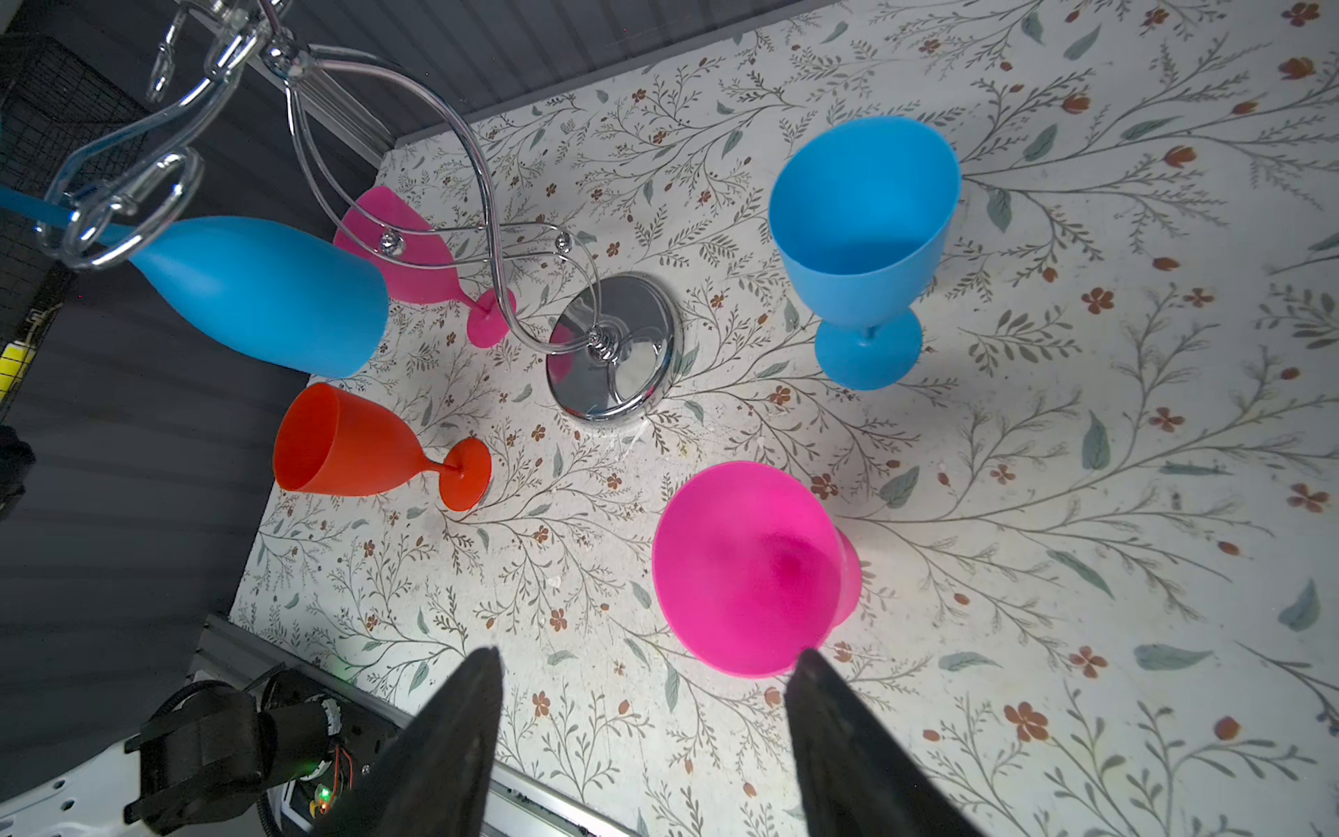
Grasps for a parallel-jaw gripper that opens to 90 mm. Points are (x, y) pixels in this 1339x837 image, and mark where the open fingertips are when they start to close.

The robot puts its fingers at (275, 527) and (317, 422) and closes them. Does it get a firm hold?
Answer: No

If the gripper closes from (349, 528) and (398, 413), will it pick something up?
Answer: No

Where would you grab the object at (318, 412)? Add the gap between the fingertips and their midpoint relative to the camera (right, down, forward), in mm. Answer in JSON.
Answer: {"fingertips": [[356, 506], [391, 402]], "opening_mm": 90, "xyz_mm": [-246, 35, 420]}

